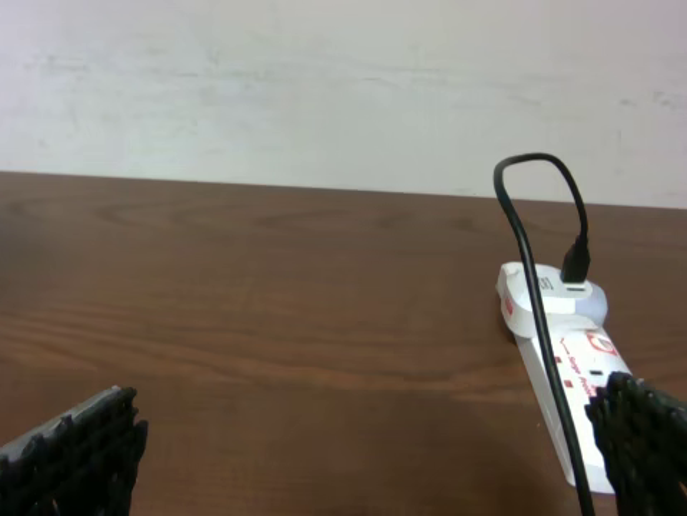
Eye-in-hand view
> Find the distance between the spot at <421, 308> and the camera. Round it.
40 cm
> I'm wondering how far the spot at <541, 466> is from the spot at <171, 78>. Round it.
56 cm
> Which object lies further away from the lens, the spot at <394, 291> or the spot at <47, 436>?
the spot at <394, 291>
